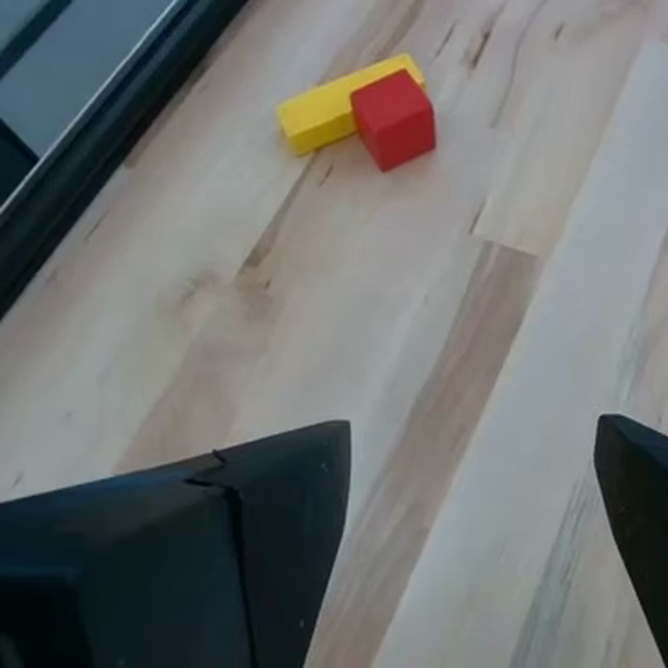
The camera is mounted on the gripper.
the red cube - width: 4 cm
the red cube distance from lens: 28 cm
